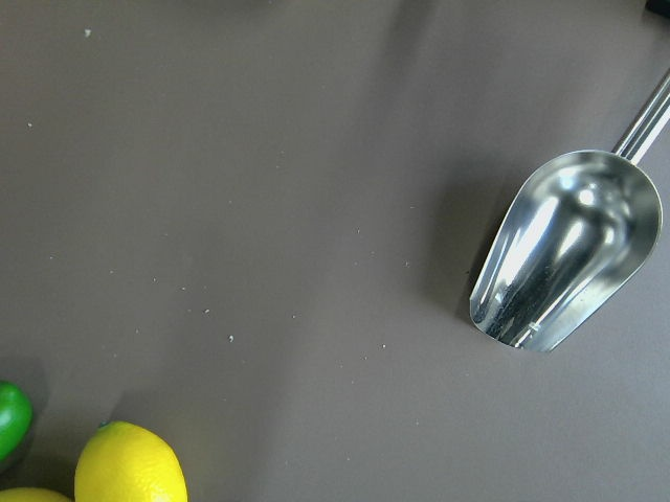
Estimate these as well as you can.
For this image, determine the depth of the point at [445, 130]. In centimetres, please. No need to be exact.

Roughly 37 cm.

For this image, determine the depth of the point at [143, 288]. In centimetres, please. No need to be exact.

Roughly 36 cm.

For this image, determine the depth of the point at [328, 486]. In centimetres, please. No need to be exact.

Roughly 36 cm.

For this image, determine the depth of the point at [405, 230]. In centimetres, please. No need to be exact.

Roughly 37 cm.

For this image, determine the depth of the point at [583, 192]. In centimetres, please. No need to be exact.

Roughly 34 cm.

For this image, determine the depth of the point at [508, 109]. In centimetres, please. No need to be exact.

Roughly 37 cm.

